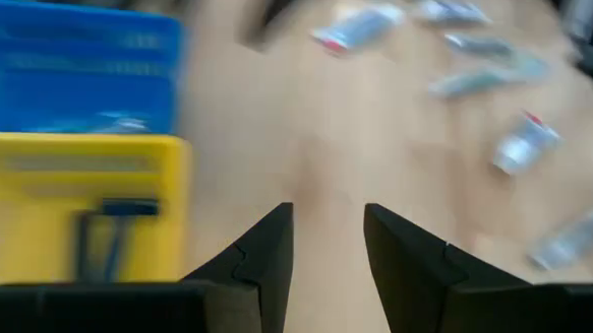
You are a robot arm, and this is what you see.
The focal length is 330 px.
i need the depth for the point at (349,314)
Use cm.
20.2 cm
what is the distance from camera to the point at (577,80) minus the distance to the point at (212,179)
Use cm.
14.2 cm
dist the point at (349,314) to the point at (46,95) in cm?
26.9 cm
Compared with the point at (189,302), is the point at (46,95) farther from the camera?
Yep
